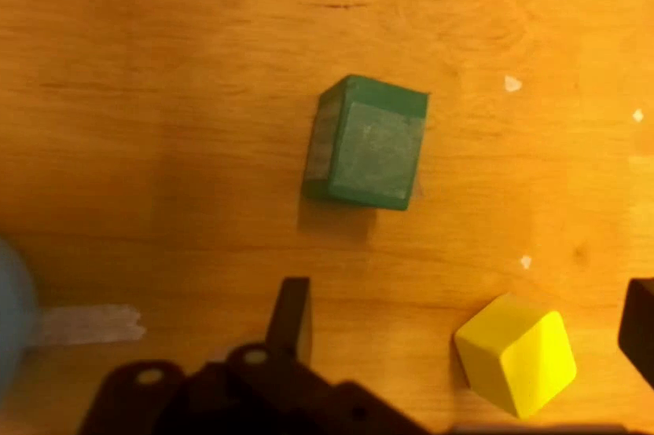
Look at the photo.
> Moving the cup away from the photo's centre by pulling: which side is the puller on, right or left?
Left.
> Ranked by vertical place in the image, with rank 1 nearest the top edge, which of the yellow cube located at (519, 354) or the green block located at (377, 147) has the lower-numbered rank?
The green block.
> Which way would a fan aimed from the yellow cube located at (519, 354) at the green block located at (377, 147) push the air, right or left as seen by the camera?
Left.
> Which direction, left or right, would a camera pan that heads toward the yellow cube located at (519, 354)?
Right.
> If x-coordinates increased from the right edge toward the left edge, would the green block located at (377, 147) have a higher x-coordinate than the cup?
No.
